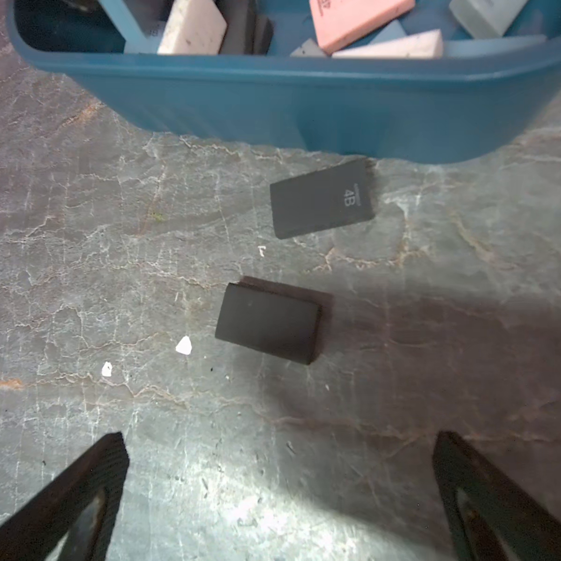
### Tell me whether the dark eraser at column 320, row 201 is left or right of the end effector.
right

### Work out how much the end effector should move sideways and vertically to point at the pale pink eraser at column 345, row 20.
3.0 cm right and 12.2 cm up

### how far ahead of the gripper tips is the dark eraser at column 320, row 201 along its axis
7.7 cm

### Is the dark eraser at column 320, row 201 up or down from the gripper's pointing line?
up

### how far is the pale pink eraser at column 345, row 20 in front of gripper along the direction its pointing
12.1 cm

